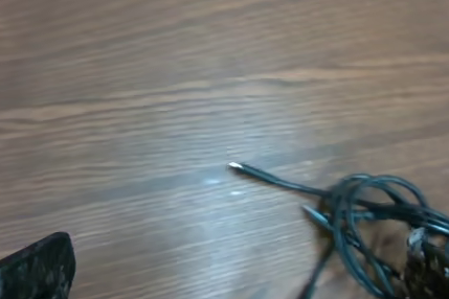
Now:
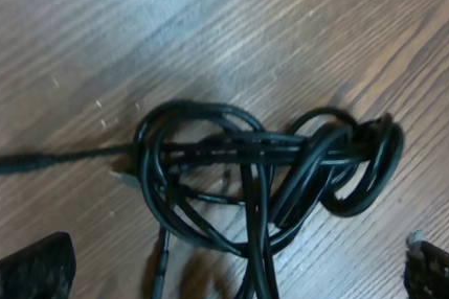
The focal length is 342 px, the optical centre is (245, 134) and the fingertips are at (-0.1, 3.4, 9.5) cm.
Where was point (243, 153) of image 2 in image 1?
[413, 215]
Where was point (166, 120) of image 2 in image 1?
[359, 183]
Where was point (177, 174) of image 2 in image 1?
[359, 218]
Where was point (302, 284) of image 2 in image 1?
out of view
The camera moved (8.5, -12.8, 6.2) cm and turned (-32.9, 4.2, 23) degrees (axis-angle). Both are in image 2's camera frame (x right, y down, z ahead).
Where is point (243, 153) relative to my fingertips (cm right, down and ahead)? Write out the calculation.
In image 1: (413, 215)
Lens distortion: small
With the camera's turn undone = (413, 215) rotated by (32.9, -4.2, -23) degrees = (374, -55)
Parallax in y = -55 - 153 = -208 px
Pixels from centre = -55 - 134 = -189 px
Depth = (focal length * move down - pixels from centre * move ahead) / parallax = (342 * (-12.8) - (-189) * 6.2) / (-208) = (-4377.6 - (-1171.8)) / (-208) = -3205.8 / (-208) = 15.4 cm
Right of the camera = (x - centre x) * depth / focal length = (243 - 245) * 15.4 / 342 = -0.1 cm
Down from the camera = (y - centre y) * depth / focal length = (153 - 134) * 15.4 / 342 = 0.9 cm
Offset = (right, down, depth) - fingertips = (-0.1, 0.9, 15.4) - (-0.1, 3.4, 9.5) = (0.0, -2.5, 5.9) cm
Is that point where the fingertips would close? no
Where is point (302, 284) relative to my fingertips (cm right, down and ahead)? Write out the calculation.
In image 1: out of view, so can't triangulate
Depth ≈ 22.7 cm
Right of the camera ≈ 3.9 cm
Down from the camera ≈ 10.1 cm
Offset = (right, down, depth) - fingertips = (3.9, 10.1, 22.7) - (-0.1, 3.4, 9.5) = (4.0, 6.7, 13.2) cm
Is that point where the fingertips would close? no
